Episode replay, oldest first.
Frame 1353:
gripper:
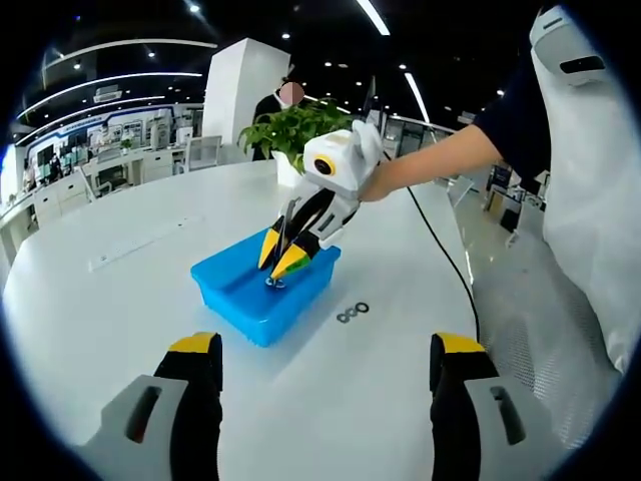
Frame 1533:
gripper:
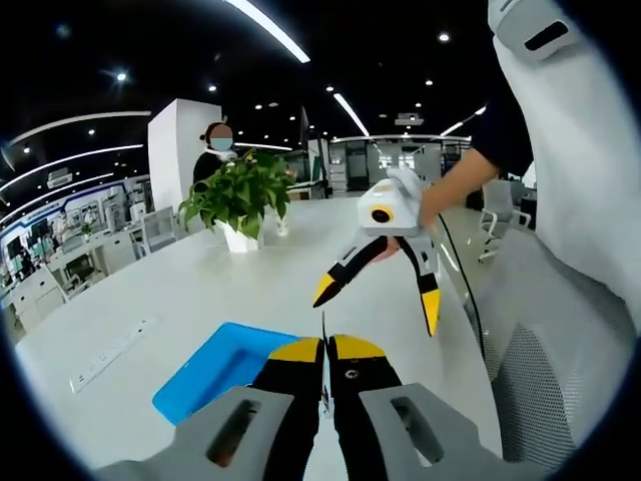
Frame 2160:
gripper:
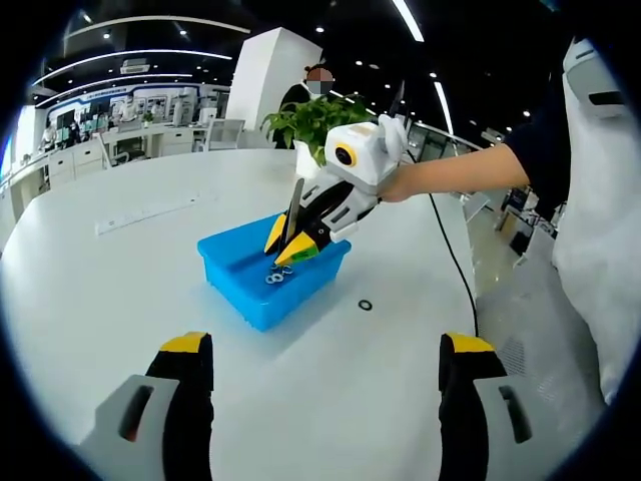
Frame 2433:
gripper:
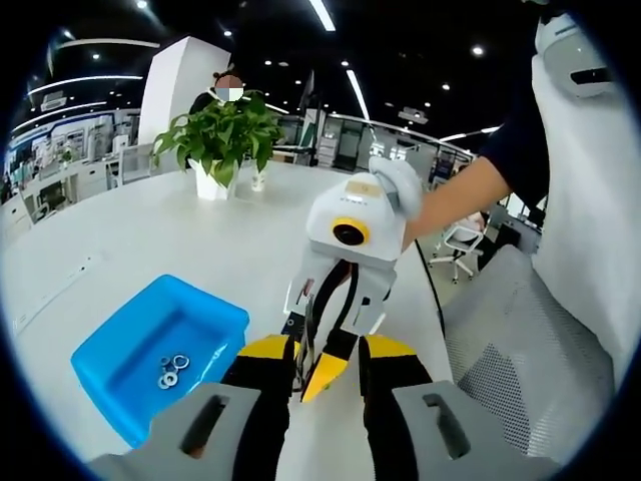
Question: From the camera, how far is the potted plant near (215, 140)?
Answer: 454 millimeters

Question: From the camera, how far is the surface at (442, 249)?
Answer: 2663 millimeters

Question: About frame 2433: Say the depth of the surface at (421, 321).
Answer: 277 millimeters

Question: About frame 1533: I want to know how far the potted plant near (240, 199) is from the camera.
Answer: 580 millimeters

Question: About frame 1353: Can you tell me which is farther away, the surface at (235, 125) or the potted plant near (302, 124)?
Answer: the surface at (235, 125)

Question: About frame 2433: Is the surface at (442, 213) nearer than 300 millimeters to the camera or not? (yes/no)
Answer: yes

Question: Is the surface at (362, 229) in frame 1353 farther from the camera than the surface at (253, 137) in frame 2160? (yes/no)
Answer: no

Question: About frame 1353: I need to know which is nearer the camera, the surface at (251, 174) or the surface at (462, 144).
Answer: the surface at (462, 144)

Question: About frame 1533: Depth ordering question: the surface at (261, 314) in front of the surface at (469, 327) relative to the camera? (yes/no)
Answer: no

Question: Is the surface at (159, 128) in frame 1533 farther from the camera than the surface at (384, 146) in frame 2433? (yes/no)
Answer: no

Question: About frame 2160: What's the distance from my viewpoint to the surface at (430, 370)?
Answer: 190 millimeters

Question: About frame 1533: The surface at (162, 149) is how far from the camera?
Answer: 2405 millimeters

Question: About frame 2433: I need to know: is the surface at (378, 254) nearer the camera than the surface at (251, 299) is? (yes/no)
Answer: yes

